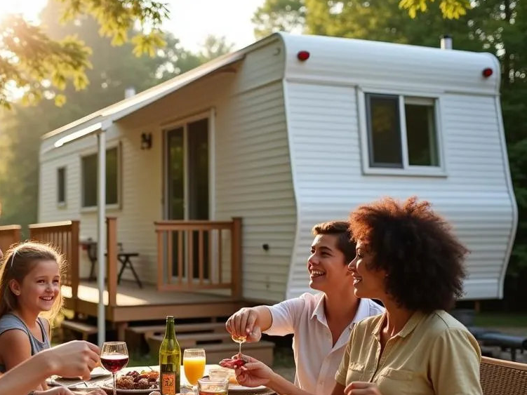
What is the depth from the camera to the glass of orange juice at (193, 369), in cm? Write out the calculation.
Edge pixels: (194, 348), (194, 386)
Actual span parallel to the image plane ≈ 15.3 cm
Span in pixels = 386 - 348 = 38 px
Focal length ≈ 770 px
Depth = focal length × actual span / span in pixels = 770 × 15.3 / 38 = 310.0 cm
